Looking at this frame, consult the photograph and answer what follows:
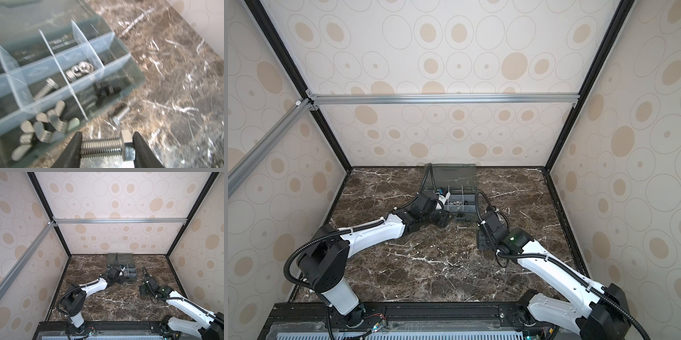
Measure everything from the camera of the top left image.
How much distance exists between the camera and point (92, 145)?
0.090 meters

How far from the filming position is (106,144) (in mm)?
90

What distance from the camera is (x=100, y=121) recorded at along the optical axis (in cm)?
20.6

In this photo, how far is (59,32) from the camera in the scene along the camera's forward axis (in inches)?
8.12

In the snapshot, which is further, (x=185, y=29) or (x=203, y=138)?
(x=185, y=29)

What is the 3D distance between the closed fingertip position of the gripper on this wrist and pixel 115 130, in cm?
12.2

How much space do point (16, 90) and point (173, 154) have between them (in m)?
0.335

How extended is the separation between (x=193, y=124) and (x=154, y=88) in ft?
0.434

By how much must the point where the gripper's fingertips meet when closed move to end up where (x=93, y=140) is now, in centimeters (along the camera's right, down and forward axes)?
(-1.4, 0.4, 0.1)

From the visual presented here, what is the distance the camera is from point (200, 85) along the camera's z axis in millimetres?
317

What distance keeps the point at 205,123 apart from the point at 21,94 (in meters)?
0.435

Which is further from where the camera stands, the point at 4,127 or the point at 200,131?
the point at 200,131

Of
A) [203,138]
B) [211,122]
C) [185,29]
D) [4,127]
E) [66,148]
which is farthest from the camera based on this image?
[185,29]

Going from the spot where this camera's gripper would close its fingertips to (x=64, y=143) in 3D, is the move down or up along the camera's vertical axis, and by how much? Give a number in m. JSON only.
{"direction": "down", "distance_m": 0.058}

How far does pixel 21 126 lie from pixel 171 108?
13.29 inches

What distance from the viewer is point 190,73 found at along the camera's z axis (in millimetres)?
324

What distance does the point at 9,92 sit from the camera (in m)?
0.176

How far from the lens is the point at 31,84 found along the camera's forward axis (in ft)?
0.634

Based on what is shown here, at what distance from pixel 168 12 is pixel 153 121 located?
1.432ft

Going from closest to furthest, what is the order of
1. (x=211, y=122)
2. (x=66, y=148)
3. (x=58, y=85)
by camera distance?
(x=66, y=148) < (x=58, y=85) < (x=211, y=122)

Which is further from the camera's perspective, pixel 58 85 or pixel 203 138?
pixel 203 138

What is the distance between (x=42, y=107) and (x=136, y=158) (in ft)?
0.539

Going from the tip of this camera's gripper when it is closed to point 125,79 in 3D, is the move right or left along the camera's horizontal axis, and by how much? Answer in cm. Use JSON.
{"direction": "right", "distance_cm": 4.1}

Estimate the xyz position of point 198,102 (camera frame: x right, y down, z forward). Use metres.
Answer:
(0.255, 0.052, 0.293)

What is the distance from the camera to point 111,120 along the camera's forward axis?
21.3cm

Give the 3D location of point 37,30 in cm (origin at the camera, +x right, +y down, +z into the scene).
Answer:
(-19.9, -13.4, 24.0)

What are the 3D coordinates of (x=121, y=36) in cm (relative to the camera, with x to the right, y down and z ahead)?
(3.0, -14.3, 30.6)
